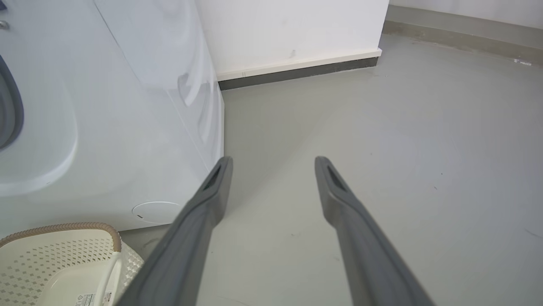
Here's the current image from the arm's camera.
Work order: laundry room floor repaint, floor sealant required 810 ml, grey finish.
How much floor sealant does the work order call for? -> The work order calls for 810 ml of floor sealant.
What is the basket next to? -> The basket is next to a white front-loading machine that looks like a washing machine.
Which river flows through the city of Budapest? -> The Danube
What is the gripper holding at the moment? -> Nothing, it looks empty
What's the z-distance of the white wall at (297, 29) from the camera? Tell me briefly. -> I'd say 30.4 inches.
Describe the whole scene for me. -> A white appliance with a round dark door stands on the left, and a cream basket with holes in it sits in the lower left corner. Most of the view is a plain grey floor, with white walls at the back. Two grey gripper fingers reach in from the bottom.
